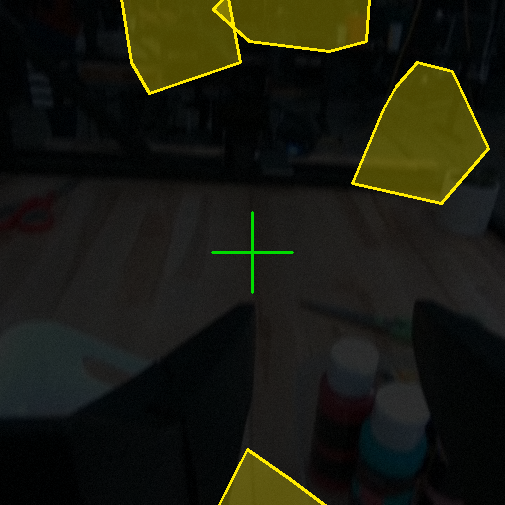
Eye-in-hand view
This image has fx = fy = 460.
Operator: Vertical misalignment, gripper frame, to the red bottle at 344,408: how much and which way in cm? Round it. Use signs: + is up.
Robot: -11
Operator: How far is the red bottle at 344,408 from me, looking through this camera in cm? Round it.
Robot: 25
